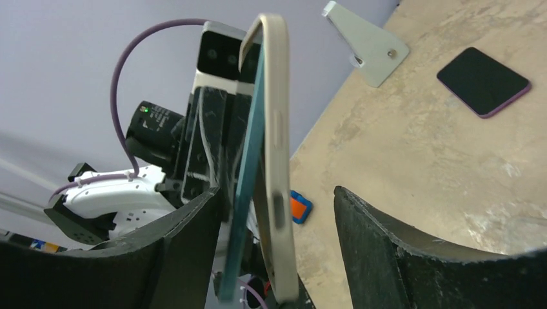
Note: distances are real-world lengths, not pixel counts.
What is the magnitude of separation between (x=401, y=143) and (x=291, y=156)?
1.294ft

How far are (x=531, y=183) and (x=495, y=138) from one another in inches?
3.14

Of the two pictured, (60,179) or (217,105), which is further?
(60,179)

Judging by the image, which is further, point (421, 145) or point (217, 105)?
point (421, 145)

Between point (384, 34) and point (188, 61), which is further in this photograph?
point (188, 61)

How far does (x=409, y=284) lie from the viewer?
2.45 inches

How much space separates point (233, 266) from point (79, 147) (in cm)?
84.2

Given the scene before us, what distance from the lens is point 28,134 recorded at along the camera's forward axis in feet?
2.45

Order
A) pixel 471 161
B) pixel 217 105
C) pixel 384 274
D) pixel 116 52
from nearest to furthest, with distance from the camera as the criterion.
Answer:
pixel 384 274, pixel 217 105, pixel 471 161, pixel 116 52

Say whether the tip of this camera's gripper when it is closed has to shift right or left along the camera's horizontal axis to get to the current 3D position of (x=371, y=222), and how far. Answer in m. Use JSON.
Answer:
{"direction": "right", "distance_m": 0.033}

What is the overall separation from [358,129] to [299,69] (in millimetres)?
278

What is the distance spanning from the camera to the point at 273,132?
0.433 ft

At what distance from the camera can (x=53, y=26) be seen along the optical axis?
0.66 metres

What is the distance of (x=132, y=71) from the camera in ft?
2.38

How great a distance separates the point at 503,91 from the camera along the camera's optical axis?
39.4 centimetres

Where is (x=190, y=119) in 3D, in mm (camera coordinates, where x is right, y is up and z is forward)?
(-76, 34, 241)

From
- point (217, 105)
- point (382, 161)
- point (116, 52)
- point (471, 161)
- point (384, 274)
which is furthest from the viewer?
point (116, 52)

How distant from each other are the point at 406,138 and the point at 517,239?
23.8 centimetres

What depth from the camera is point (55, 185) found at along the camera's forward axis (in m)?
0.81

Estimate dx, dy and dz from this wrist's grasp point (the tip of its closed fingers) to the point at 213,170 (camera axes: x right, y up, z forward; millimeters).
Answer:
(-43, 18, 44)

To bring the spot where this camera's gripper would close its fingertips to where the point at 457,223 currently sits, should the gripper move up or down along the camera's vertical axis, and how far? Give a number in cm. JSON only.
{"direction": "down", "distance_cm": 5.9}

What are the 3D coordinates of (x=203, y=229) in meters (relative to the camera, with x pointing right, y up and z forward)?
(-0.030, -0.029, 0.113)

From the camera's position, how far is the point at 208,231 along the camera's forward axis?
0.12 meters

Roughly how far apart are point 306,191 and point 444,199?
1.065 ft

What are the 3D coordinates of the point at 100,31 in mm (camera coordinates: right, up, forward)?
(-438, 312, 682)

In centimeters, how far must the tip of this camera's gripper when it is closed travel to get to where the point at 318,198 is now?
48.8

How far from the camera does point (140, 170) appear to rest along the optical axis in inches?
16.07
